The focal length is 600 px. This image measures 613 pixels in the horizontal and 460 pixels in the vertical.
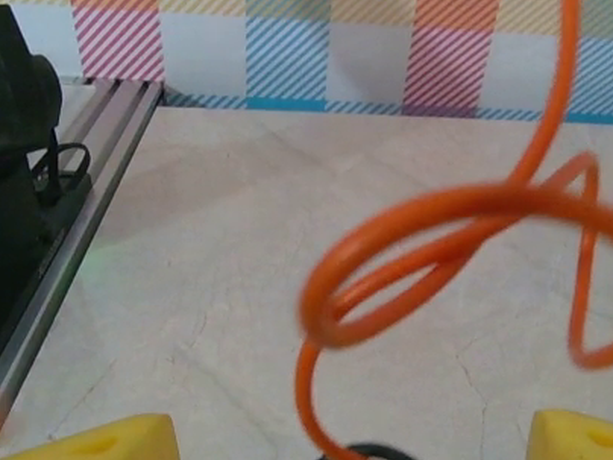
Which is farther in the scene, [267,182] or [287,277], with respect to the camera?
[267,182]

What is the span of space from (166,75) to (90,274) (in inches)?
12.91

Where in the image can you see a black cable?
(386, 451)

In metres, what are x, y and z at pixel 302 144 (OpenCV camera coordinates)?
(-0.003, -0.077, 0.537)

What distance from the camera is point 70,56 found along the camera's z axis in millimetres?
632

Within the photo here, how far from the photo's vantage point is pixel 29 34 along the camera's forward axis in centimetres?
61.7

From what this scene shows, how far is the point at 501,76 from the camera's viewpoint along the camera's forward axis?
64.5cm

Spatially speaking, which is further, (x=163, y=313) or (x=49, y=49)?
(x=49, y=49)

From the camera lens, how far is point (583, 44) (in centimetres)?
62.6

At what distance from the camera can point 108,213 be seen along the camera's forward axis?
434mm

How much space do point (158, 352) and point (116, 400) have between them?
0.114 ft

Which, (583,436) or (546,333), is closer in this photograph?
(583,436)

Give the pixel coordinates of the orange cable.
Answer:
[472,233]

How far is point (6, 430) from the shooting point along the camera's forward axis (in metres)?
0.282

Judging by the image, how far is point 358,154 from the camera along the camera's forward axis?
528 mm

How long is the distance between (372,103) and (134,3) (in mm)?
267

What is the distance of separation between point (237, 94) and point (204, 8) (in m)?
0.096

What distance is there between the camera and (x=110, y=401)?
11.69 inches

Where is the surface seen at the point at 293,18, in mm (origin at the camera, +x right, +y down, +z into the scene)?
(-13, -216, 609)
